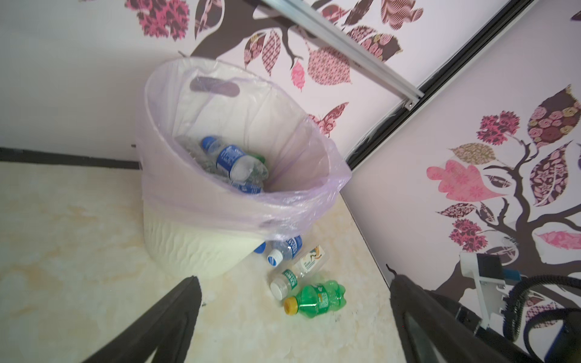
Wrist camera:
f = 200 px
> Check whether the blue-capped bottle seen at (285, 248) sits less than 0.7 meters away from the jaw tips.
yes
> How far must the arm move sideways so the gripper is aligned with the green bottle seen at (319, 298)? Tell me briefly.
Should be 0.061 meters right.
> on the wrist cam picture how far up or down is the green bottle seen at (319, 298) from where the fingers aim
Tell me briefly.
Looks like 0.344 meters down.
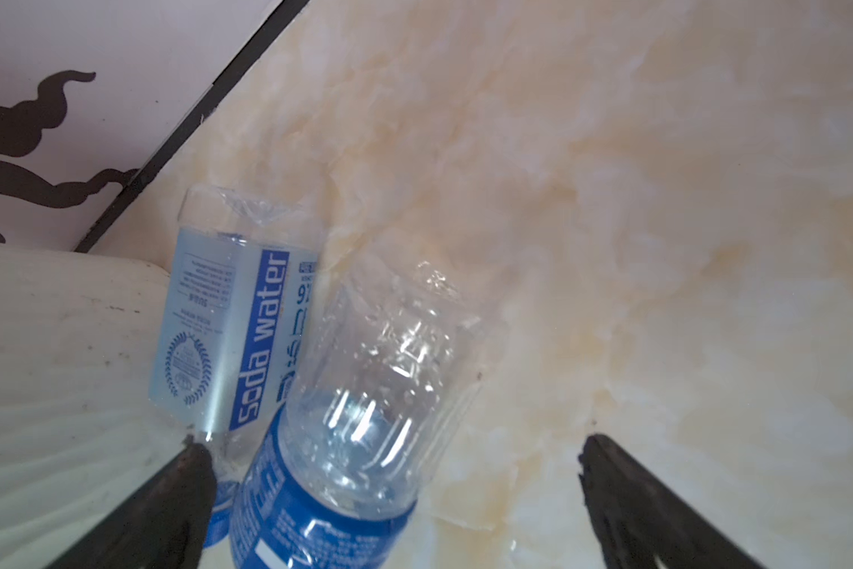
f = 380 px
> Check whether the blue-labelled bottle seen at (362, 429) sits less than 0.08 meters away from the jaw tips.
yes
